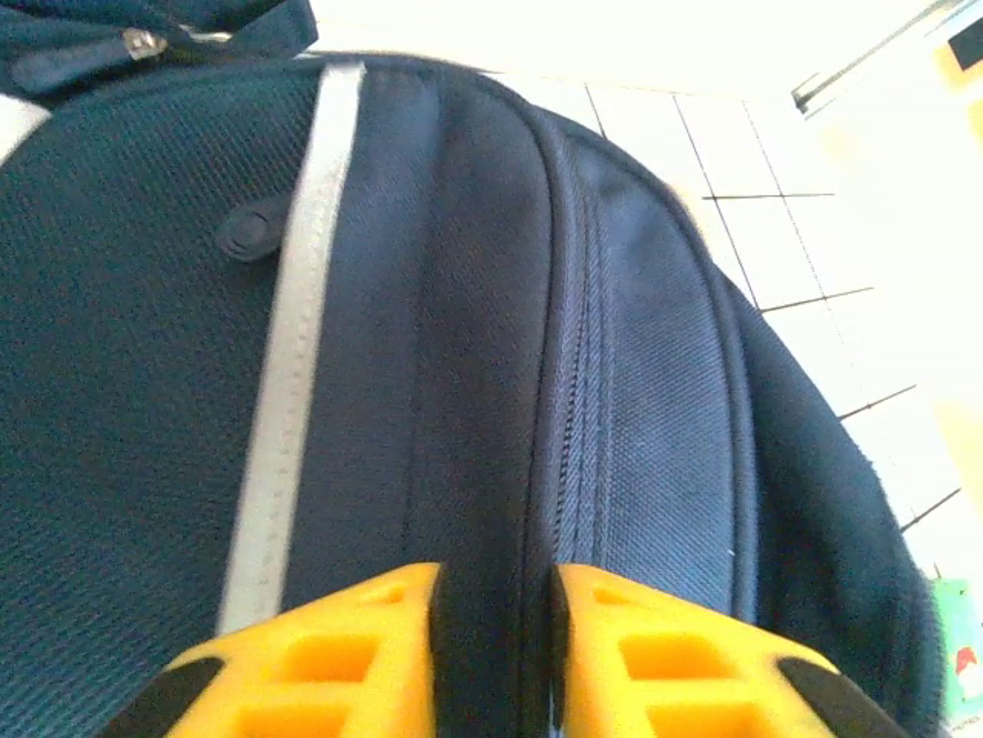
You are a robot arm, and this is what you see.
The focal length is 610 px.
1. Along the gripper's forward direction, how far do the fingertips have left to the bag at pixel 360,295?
0.033 m.
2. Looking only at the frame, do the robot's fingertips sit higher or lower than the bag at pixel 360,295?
Lower.
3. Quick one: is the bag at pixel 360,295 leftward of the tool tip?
Yes.
